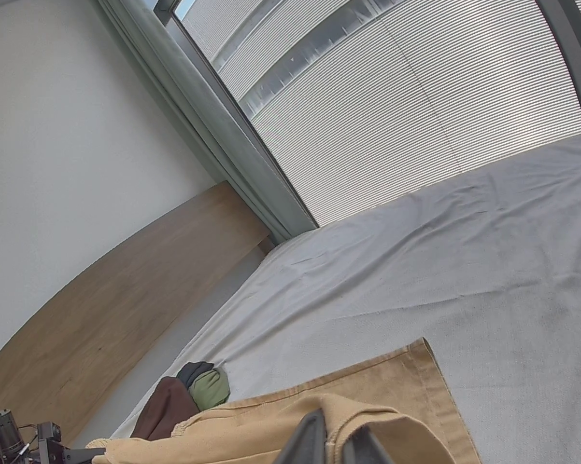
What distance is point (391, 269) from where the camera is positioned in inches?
19.53

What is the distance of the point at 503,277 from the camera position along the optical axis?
0.279 metres

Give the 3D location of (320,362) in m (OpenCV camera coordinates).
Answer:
(0.046, 0.216, 0.377)

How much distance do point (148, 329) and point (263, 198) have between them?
0.809m

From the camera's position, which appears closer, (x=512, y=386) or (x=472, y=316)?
(x=512, y=386)

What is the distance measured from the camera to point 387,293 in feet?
1.415

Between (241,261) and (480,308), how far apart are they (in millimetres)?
1146

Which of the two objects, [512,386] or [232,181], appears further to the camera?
[232,181]

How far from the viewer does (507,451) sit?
106mm

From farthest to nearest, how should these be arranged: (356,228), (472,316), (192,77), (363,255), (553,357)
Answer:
1. (192,77)
2. (356,228)
3. (363,255)
4. (472,316)
5. (553,357)

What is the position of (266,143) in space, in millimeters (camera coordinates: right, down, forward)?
(-133, -469, 1329)

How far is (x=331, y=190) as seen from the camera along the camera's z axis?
1.237 metres

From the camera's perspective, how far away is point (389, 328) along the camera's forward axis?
349 millimetres

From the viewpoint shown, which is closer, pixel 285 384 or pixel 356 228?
pixel 285 384

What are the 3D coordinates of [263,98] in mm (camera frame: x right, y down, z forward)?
(-147, -669, 1221)

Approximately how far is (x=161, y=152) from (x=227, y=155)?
362 mm

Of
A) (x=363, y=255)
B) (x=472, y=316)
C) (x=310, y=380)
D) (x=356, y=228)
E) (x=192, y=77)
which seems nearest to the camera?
(x=472, y=316)

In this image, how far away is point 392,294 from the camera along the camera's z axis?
41.9 centimetres

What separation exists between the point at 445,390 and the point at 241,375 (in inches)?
17.08

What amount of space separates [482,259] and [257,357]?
0.499 m

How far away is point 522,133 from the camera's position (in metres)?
0.679

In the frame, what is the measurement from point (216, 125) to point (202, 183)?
32.7cm

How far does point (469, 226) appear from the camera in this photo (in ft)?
1.485
